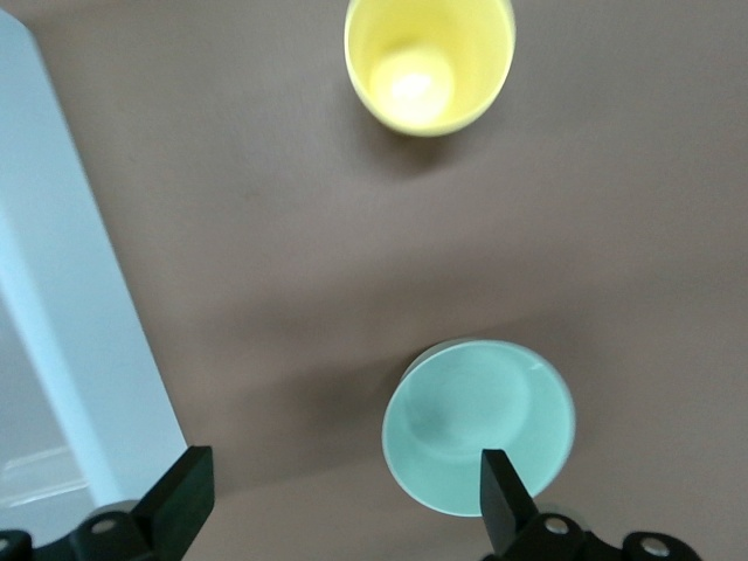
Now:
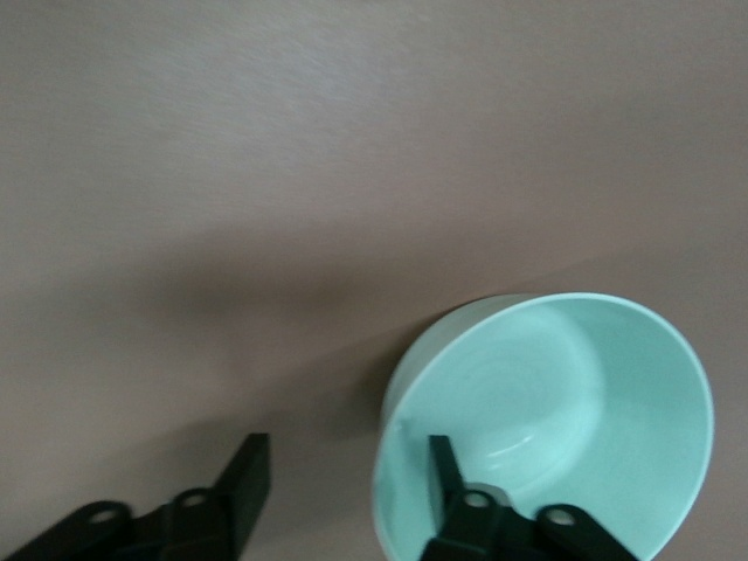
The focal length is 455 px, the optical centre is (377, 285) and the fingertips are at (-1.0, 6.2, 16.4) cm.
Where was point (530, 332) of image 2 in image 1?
[483, 360]
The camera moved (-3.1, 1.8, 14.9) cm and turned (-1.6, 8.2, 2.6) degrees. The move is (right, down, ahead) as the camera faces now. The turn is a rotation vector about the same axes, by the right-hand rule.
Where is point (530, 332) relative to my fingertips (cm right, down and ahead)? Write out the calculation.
Same point in image 1: (483, 360)
Lens distortion: small
Corrected for the turn = (483, 360) rotated by (1.6, -8.2, -2.6) degrees = (419, 342)
Shift in x = 419 - 530 = -111 px
Pixels from centre = 419 - 377 = 42 px
Depth = (focal length * move right - pixels from centre * move ahead) / shift = (455 * (-3.1) - 42 * 14.9) / (-111) = (-1410.5 - 625.8) / (-111) = -2036.3 / (-111) = 18.3 cm
Right of the camera = (x - centre x) * depth / focal length = (530 - 377) * 18.3 / 455 = 6.2 cm
Down from the camera = (y - centre y) * depth / focal length = (332 - 285) * 18.3 / 455 = 1.9 cm
From the fingertips = (right, down, depth) - fingertips = (6.2, 1.9, 18.3) - (-1.0, 6.2, 16.4) = (7.2, -4.3, 1.9) cm
Is that point where the fingertips would close? no
